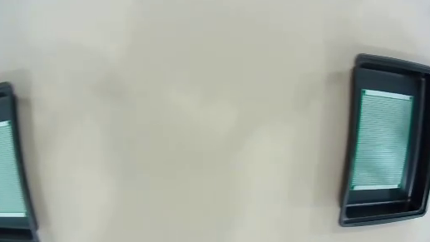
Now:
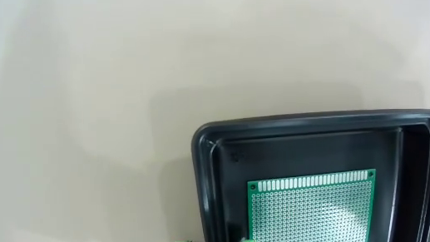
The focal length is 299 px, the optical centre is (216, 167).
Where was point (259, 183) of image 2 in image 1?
[366, 90]
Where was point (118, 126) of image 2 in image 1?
[312, 50]
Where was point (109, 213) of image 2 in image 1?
[298, 92]
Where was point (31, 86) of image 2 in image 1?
[269, 19]
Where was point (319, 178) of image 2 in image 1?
[391, 94]
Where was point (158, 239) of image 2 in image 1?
[319, 110]
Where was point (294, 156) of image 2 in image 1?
[381, 81]
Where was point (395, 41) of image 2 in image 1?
[424, 39]
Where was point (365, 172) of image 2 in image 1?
[408, 96]
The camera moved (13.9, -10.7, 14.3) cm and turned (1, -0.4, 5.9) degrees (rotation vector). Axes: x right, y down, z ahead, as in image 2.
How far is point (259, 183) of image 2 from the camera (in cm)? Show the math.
In image 1: (366, 90)
Lens distortion: too large to triangulate
Depth by eye ≈ 15.8 cm
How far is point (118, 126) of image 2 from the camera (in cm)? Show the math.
In image 1: (312, 50)
Lens distortion: too large to triangulate
Depth by eye ≈ 14.5 cm
